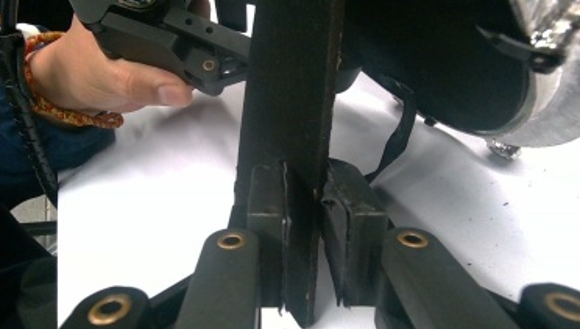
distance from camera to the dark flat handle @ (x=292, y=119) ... 0.096 m
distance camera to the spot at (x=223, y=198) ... 0.197 m
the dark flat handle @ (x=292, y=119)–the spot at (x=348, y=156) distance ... 0.094 m
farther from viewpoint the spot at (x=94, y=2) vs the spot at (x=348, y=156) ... the spot at (x=348, y=156)
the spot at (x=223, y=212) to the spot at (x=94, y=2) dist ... 0.120 m
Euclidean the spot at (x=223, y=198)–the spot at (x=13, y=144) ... 0.179 m
